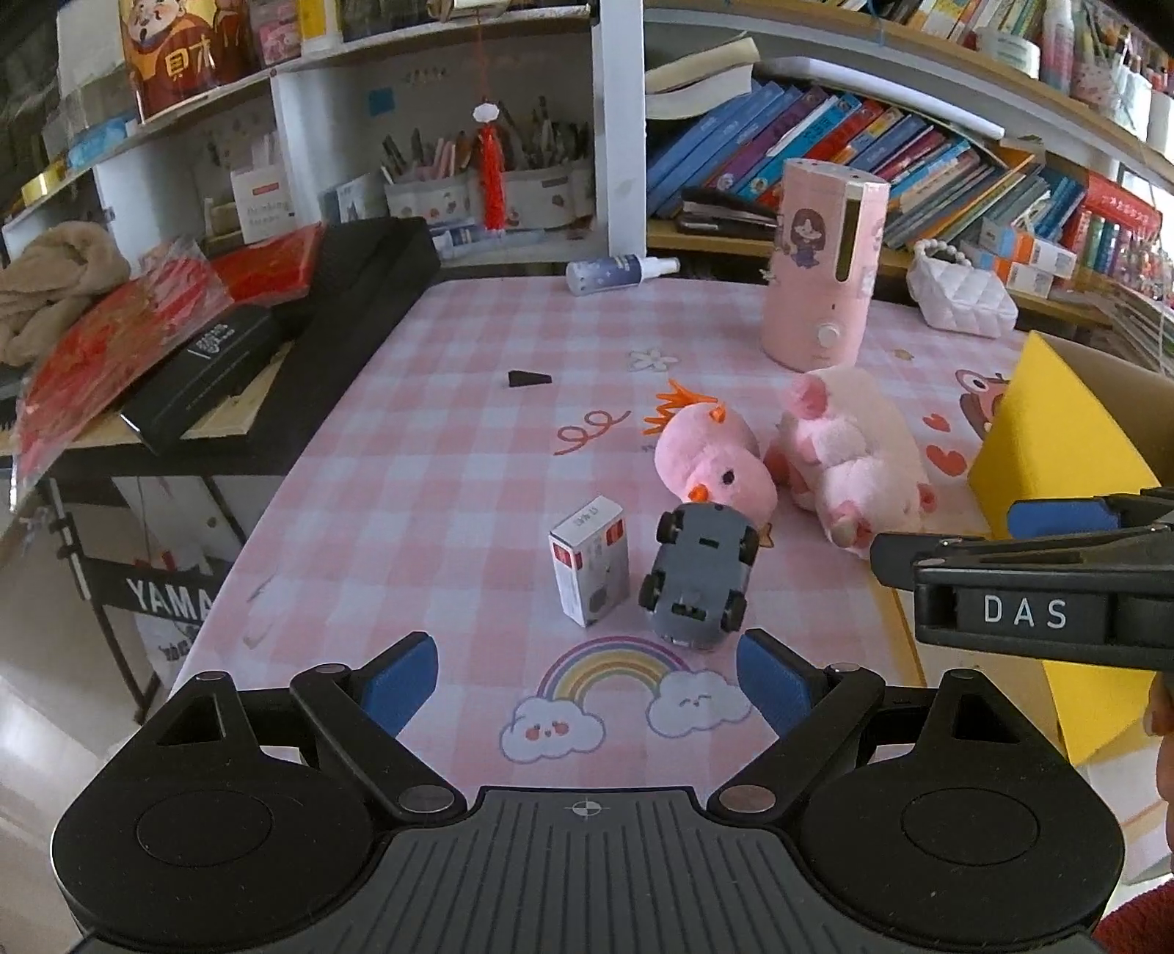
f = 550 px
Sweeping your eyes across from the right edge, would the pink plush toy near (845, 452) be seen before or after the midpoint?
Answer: before
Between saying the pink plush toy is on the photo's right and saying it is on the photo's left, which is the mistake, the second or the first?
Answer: the second
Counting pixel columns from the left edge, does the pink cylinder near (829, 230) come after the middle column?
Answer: yes
